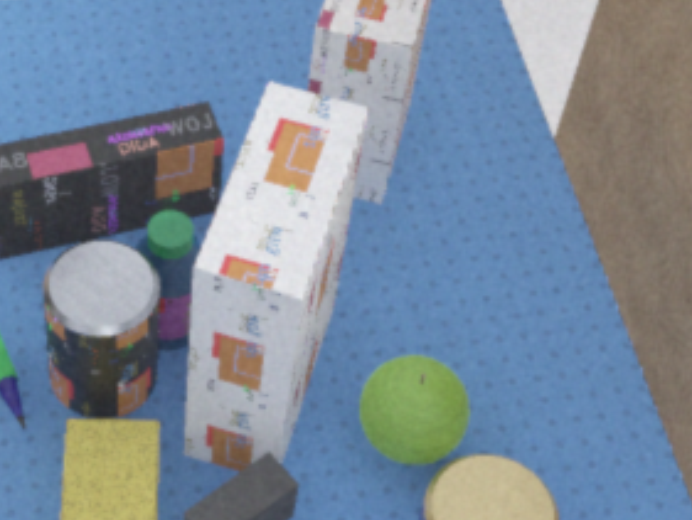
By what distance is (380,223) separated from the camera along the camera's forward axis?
119.5 centimetres

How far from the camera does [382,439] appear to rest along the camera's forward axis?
1.04m

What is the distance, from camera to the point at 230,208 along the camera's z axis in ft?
3.01

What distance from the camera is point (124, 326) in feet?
3.24

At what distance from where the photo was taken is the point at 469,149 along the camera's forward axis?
1246mm

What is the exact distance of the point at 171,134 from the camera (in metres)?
1.11

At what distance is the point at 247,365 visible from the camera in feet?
3.13

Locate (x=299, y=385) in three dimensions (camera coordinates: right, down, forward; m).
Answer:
(-0.030, 0.080, 1.030)

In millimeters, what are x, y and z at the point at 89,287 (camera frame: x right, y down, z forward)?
(-161, 17, 1000)

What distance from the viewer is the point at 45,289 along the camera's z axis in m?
1.00
